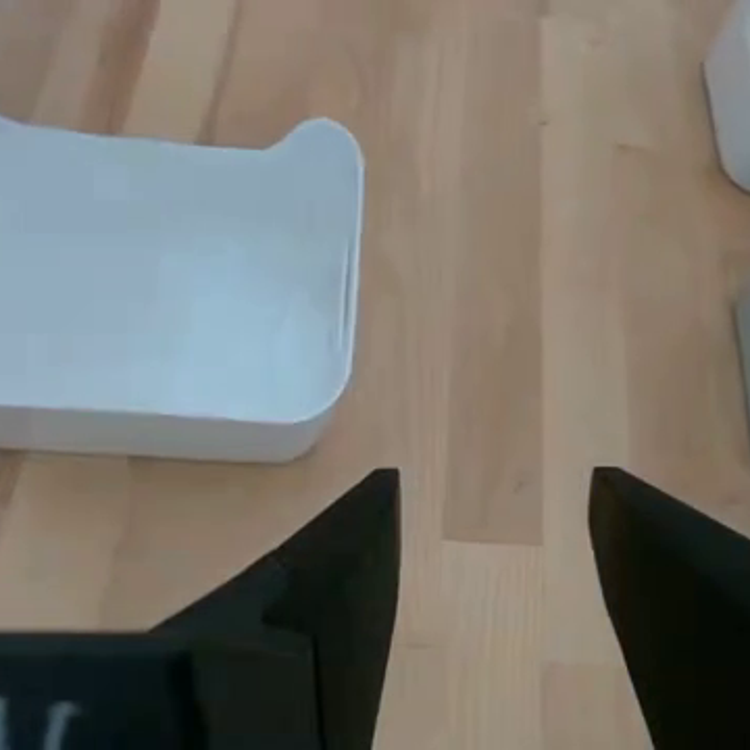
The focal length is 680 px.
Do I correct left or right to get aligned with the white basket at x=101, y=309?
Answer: left
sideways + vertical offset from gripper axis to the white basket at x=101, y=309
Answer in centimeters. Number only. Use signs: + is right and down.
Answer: [-16.3, 2.5]
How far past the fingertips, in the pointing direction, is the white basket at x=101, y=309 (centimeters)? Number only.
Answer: 21.3
